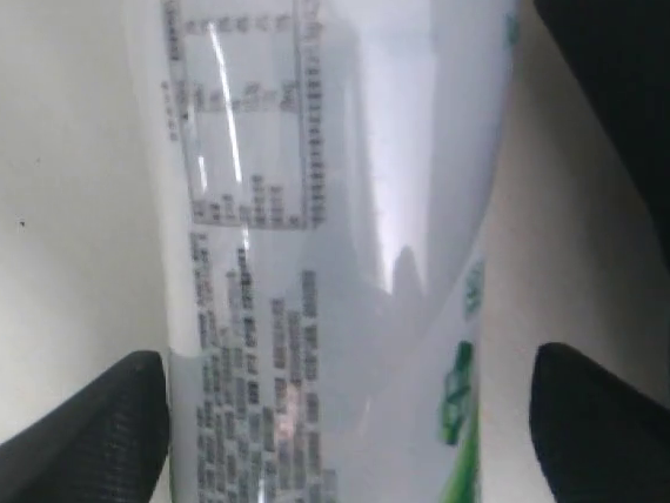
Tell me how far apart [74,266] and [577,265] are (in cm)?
13.5

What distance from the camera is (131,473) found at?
10.4 centimetres

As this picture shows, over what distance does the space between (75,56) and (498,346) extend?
0.134 metres

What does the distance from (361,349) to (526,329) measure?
0.291ft

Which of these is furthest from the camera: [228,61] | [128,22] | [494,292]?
[494,292]

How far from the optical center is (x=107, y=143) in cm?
14.7

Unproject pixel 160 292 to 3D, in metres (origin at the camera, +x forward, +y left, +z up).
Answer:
(0.156, 0.047, -0.011)

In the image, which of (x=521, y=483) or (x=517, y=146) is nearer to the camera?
(x=517, y=146)

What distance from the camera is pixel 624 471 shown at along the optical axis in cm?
8.6

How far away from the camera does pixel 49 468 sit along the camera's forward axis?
78mm

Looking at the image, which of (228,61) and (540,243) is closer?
(228,61)

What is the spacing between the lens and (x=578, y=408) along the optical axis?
3.91 inches

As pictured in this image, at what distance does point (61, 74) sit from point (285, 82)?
9.0cm

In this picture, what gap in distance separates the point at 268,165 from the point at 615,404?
6.5 centimetres

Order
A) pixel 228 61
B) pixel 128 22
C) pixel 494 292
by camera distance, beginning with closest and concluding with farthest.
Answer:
pixel 228 61
pixel 128 22
pixel 494 292

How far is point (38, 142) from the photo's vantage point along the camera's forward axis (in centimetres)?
14.6

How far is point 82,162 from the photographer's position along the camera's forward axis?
0.148 metres

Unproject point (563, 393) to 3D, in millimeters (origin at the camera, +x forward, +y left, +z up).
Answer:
(105, -41, -25)

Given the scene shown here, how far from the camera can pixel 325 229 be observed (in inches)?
3.33

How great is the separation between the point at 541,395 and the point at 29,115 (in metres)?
0.135

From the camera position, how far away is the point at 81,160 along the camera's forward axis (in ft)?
0.484

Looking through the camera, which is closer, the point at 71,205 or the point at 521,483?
the point at 71,205

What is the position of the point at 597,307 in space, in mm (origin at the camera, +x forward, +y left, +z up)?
(163, -73, -16)
